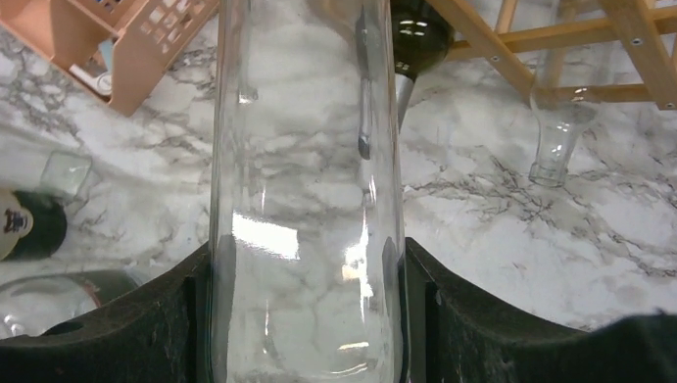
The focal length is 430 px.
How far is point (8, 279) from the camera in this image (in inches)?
17.49

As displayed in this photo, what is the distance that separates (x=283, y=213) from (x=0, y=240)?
1.210 ft

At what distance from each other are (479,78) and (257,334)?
416 millimetres

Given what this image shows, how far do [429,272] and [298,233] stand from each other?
0.040 m

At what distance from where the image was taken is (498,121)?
45.2cm

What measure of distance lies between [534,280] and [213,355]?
39.6 centimetres

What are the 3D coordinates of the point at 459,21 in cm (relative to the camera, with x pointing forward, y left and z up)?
(33.4, -9.5, 13.4)

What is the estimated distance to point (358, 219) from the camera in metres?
0.130

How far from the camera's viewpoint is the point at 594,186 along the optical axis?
0.440m

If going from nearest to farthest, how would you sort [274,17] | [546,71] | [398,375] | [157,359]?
[157,359] → [398,375] → [274,17] → [546,71]

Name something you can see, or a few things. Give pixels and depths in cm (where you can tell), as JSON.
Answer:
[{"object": "dark bottle", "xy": [418, 37], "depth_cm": 36.2}, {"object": "clear bottle", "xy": [556, 135]}, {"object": "wine bottle", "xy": [306, 150], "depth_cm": 13.2}]

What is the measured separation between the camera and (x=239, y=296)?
0.120 metres

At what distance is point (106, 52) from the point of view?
0.449m

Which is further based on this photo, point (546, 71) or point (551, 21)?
point (551, 21)

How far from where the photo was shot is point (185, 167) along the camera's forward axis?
455mm

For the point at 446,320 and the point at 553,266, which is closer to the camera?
the point at 446,320

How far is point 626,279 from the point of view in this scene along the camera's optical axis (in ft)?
1.400

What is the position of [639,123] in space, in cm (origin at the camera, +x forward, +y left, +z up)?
(44.7, -31.6, 7.1)
